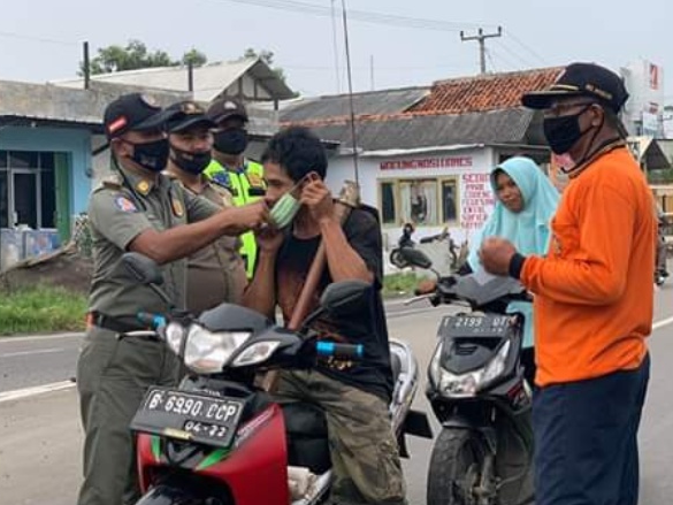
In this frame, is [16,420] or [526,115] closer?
[16,420]

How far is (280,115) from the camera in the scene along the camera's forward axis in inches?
1506

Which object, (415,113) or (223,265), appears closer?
(223,265)

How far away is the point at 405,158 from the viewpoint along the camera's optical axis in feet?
100.0

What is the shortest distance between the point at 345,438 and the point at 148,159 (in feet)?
4.12

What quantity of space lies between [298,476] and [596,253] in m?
1.27

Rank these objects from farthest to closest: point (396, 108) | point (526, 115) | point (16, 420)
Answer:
point (396, 108)
point (526, 115)
point (16, 420)

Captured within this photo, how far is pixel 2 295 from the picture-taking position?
1830cm

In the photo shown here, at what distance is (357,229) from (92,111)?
22.6 m

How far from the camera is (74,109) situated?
25029mm

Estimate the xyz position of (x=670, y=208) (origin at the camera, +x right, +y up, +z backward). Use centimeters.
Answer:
(1266, 166, -4134)

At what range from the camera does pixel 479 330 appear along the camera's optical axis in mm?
4968

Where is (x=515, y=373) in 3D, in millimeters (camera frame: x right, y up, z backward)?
(811, -546, -4914)

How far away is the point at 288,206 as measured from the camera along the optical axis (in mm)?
3757

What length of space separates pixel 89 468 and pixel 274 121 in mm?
27262

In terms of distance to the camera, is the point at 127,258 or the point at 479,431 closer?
the point at 127,258

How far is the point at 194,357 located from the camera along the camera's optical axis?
327cm

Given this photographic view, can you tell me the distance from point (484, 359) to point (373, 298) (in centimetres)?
120

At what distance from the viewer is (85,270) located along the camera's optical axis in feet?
64.0

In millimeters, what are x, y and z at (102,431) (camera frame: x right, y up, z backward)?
(-818, -629, -3781)

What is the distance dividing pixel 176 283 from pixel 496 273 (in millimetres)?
1278

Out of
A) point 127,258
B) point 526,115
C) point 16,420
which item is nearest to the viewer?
point 127,258

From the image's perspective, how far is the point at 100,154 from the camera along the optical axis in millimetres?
23941
